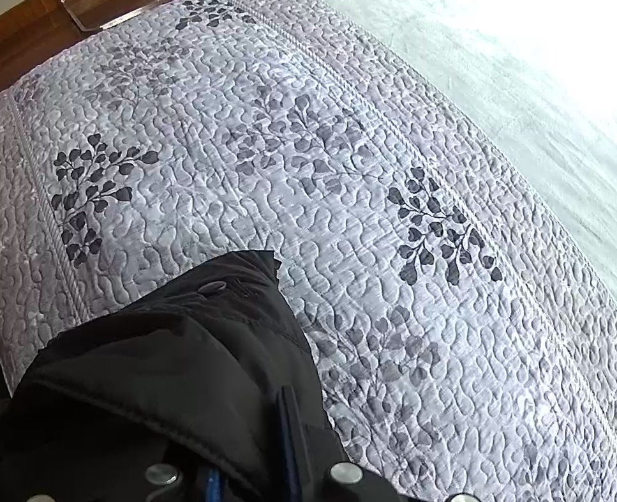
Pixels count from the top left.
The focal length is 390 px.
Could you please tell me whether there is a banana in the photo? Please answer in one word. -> No
What distance is the spot at (437, 85) from the camera at? Round it. -> ~62 centimeters.
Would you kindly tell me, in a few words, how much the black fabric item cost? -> The photo can't show that.
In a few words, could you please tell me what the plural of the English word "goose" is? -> The plural is "geese".
Find the distance between the spot at (455, 246) and the pale grey quilt at (378, 218). Round it. -> ~10 centimeters.
how far away is the pale grey quilt at (378, 218) from the camera in this shot
Round it. -> ~48 centimeters.
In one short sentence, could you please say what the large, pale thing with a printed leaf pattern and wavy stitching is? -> It is a quilted bedspread.
camera to the spot at (138, 267) distance pls
Round it. -> ~41 centimeters.
